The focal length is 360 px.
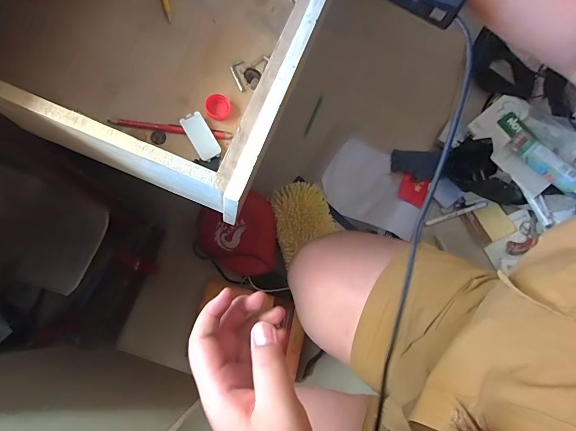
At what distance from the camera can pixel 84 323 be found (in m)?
0.708

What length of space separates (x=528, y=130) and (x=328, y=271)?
2.403 ft

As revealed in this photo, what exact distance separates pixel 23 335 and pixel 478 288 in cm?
75.0

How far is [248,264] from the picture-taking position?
0.795 meters

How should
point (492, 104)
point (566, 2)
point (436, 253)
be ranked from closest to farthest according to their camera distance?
point (566, 2) < point (436, 253) < point (492, 104)

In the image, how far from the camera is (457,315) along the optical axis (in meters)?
0.454

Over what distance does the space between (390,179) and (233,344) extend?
0.773 m

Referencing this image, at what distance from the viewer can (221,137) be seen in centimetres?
45.9

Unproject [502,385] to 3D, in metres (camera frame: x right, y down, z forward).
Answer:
(0.143, 0.113, 0.240)

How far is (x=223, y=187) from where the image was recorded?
1.144 ft

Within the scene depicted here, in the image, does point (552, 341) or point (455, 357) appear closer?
point (552, 341)

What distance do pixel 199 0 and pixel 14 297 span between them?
0.648 m

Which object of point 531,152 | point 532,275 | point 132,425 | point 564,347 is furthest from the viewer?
point 531,152

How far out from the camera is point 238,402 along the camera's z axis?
0.240m

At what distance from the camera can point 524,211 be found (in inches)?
35.32

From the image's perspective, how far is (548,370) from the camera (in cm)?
21.7

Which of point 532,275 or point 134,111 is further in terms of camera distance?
point 134,111

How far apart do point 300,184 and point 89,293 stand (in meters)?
0.517

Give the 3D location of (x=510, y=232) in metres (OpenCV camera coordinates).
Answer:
(0.554, 0.041, 0.896)

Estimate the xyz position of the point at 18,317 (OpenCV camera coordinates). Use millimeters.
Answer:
(-499, 190, 668)

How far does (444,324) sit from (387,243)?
168 mm

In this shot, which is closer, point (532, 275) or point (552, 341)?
point (552, 341)

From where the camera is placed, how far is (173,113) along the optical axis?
45.4 cm
